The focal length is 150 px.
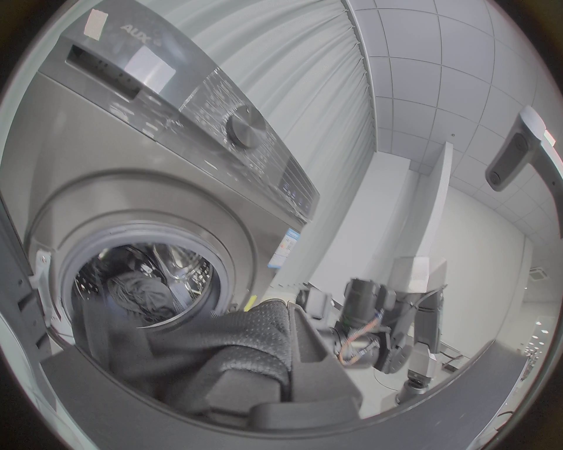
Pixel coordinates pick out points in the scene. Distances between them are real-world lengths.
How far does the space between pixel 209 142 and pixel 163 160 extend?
0.060m

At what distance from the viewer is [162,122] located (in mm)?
119

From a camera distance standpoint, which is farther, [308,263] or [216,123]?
[308,263]

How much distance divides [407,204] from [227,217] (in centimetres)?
303.1

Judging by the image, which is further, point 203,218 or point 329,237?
point 329,237

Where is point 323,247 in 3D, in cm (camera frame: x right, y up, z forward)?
(65.2, -35.8, 230.3)

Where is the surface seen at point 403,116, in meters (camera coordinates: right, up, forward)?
(1.812, 1.602, 1.555)

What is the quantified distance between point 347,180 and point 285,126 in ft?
4.611

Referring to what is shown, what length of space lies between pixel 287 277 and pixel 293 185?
68.90 inches

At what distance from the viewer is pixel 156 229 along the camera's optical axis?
6.60 inches

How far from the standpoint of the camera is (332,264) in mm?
2415

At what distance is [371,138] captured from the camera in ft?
7.068

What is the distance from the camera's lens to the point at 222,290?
0.302 meters

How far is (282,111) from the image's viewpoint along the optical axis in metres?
0.825

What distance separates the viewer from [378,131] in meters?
2.167

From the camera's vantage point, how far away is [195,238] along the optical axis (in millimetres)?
218

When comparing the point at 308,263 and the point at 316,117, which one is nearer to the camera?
the point at 316,117

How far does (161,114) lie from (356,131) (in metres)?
2.181

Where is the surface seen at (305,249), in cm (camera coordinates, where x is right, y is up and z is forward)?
(31.2, -32.4, 189.3)

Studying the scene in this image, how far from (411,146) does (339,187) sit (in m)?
1.713

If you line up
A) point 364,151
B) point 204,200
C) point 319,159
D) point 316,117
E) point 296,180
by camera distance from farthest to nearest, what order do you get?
point 364,151 → point 319,159 → point 316,117 → point 296,180 → point 204,200

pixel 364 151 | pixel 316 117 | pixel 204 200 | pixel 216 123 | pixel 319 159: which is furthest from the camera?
pixel 364 151

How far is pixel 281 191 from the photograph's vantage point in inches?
11.51
